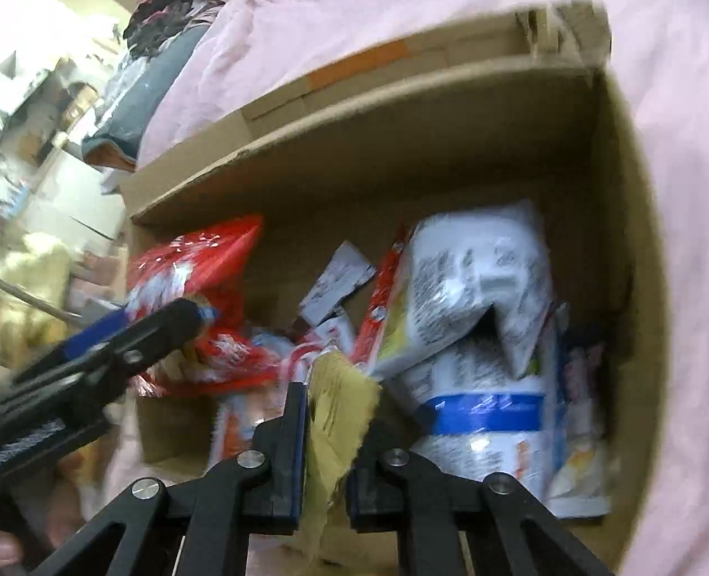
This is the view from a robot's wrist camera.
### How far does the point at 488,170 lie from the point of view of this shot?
Roughly 6.5 inches.

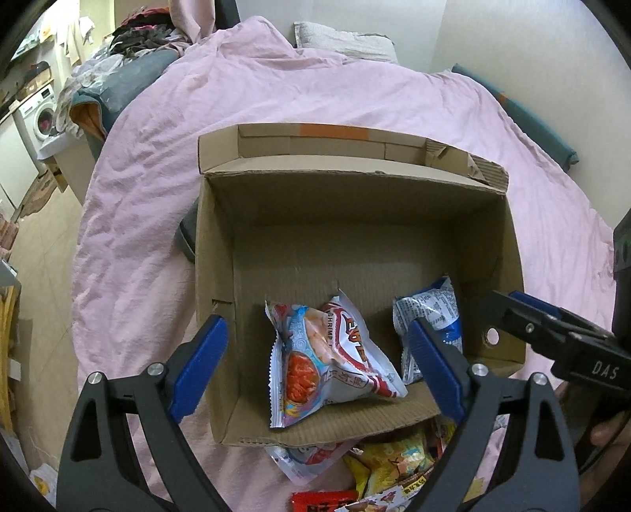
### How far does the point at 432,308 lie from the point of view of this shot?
Roughly 8.1 inches.

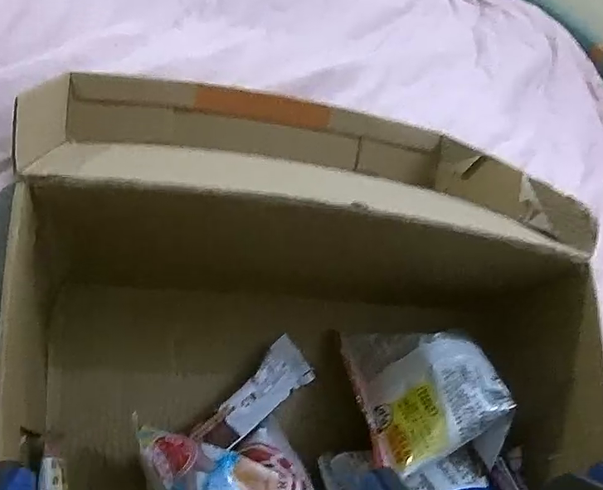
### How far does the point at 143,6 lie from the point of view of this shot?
Roughly 24.9 inches.

